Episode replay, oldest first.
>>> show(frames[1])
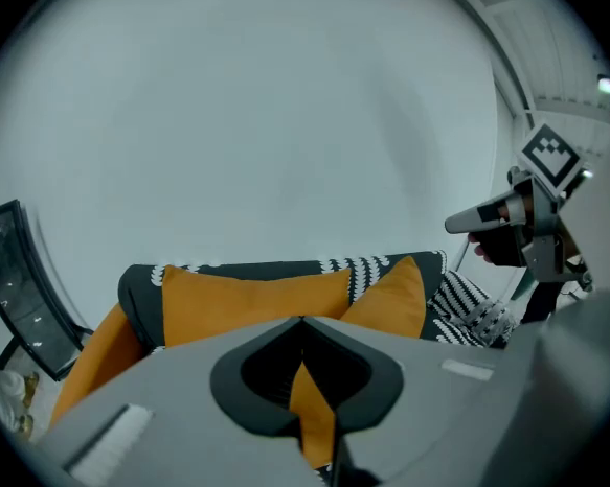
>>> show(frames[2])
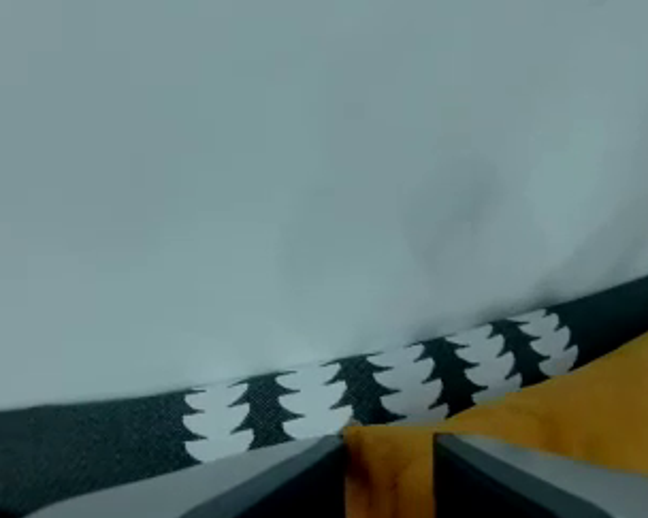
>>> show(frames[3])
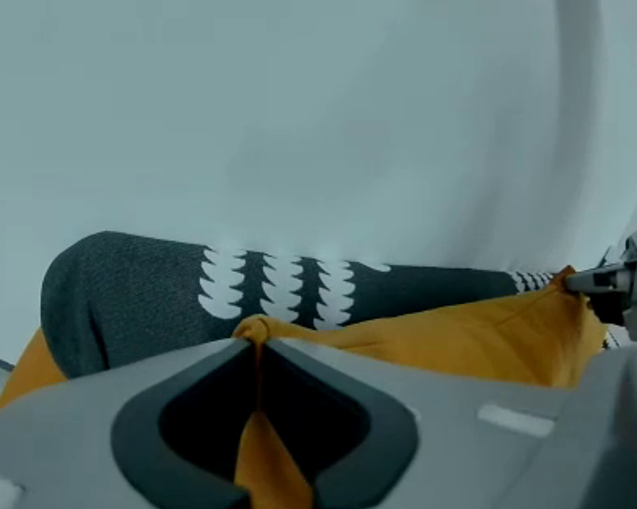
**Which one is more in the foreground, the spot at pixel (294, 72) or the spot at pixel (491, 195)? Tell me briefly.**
Looks like the spot at pixel (294, 72).

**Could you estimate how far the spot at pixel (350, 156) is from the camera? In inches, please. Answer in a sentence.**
The depth is 10 inches.

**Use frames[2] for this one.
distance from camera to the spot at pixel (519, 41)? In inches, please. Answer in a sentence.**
It's about 5 inches away.

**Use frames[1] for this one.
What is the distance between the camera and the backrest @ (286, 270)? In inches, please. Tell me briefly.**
Estimated at 21 inches.

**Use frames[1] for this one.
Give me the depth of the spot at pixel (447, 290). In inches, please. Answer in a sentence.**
The depth is 27 inches.

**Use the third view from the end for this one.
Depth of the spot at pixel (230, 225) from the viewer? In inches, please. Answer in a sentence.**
Its depth is about 19 inches.

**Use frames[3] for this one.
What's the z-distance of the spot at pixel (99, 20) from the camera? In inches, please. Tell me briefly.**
4 inches or so.

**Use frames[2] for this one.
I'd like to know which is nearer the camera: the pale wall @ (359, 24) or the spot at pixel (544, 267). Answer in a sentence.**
The pale wall @ (359, 24) is the nearer one.

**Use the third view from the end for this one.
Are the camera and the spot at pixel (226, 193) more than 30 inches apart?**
No.

